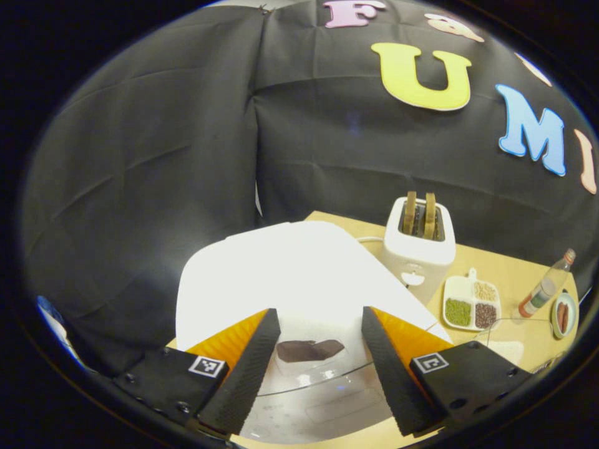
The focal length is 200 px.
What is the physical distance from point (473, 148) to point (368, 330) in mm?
672

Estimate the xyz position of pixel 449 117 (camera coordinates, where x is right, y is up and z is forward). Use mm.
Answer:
(454, 385, 396)

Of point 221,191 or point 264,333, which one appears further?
point 221,191

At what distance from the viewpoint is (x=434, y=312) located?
33.0cm

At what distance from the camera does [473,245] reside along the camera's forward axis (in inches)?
20.82

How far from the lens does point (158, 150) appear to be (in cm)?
49.8

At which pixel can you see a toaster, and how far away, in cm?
(419, 240), 30.6 cm

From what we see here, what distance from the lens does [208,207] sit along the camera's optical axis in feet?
2.331

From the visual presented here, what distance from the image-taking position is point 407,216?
1.137ft

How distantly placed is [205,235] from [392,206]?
71.8cm

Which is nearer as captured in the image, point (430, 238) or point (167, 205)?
point (430, 238)

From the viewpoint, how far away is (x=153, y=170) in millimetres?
512

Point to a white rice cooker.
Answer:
[289, 280]

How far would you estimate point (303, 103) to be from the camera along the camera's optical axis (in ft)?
2.005

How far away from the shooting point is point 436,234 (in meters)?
0.323

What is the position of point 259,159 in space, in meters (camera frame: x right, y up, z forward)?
(-0.183, 0.325, 0.832)

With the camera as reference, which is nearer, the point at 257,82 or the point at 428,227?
the point at 428,227

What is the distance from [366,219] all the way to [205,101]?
806mm

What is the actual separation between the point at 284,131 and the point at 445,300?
2.710 ft
